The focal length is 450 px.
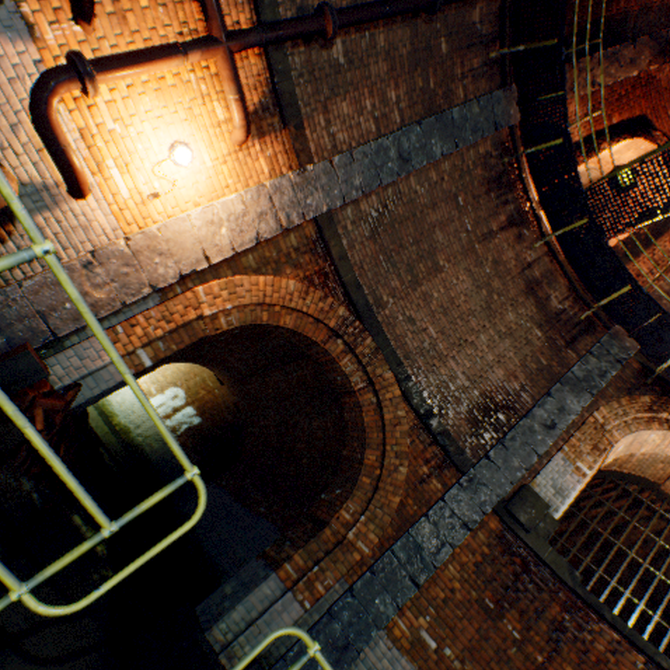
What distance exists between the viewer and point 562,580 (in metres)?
6.42

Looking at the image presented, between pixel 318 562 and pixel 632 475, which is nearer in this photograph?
pixel 318 562

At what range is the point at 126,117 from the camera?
529cm

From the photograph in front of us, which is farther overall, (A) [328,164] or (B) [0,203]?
(A) [328,164]

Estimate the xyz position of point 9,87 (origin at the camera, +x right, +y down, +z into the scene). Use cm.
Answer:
(-304, -230, 463)

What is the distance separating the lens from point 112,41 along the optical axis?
4973 mm

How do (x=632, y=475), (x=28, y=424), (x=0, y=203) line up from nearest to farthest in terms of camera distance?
1. (x=28, y=424)
2. (x=0, y=203)
3. (x=632, y=475)

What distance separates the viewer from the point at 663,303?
31.7 ft

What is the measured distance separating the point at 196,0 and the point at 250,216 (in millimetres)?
2309

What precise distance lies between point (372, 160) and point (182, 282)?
11.3 feet

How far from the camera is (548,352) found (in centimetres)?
877

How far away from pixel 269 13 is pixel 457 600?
8.20 m

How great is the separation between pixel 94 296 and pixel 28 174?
133 cm

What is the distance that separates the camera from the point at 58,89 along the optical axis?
4510mm

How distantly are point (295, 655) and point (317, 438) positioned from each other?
5412 millimetres

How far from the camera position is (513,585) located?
6424 millimetres

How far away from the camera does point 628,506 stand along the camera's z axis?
36.5ft

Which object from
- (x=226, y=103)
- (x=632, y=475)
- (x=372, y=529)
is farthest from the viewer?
(x=632, y=475)

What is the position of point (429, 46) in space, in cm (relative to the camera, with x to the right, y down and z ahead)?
(157, -467, 750)

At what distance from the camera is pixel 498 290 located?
8813 mm

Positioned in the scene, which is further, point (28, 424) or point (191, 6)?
point (191, 6)

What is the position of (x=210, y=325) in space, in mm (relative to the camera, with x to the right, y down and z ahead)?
(-1666, -100, 6294)

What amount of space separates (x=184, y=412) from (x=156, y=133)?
16550mm
